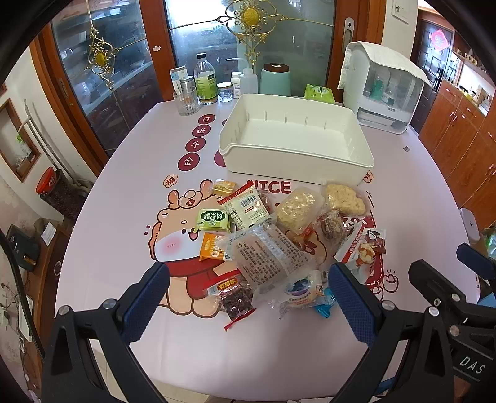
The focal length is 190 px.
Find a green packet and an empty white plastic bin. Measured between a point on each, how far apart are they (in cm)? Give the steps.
Green packet: pixel (213, 219), depth ≈ 33.3 cm
Empty white plastic bin: pixel (294, 136), depth ≈ 47.8 cm
Offset across the image ≈ 28.5 cm
Depth offset = 47.8 − 33.3 = 14.5 cm
Distance = √(offset across the image² + depth offset²) = √(28.5² + 14.5²) = 32.0 cm
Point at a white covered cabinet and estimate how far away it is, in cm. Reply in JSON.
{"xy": [384, 90], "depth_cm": 40.0}
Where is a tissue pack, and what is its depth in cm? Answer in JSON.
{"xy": [319, 93], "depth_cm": 50.5}
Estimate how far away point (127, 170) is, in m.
0.448
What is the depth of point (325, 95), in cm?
50.4
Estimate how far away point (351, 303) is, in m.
0.076
